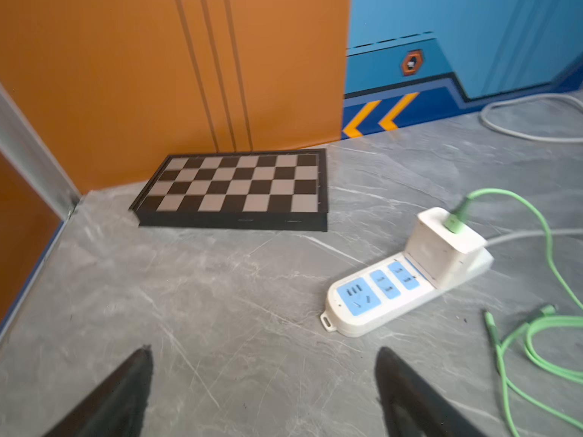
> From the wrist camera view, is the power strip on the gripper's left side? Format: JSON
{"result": false}
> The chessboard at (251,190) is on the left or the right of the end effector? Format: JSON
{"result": "left"}
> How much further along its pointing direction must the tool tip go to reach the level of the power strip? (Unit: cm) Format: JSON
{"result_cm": 14.5}
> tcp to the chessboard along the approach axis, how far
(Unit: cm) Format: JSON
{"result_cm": 31.4}
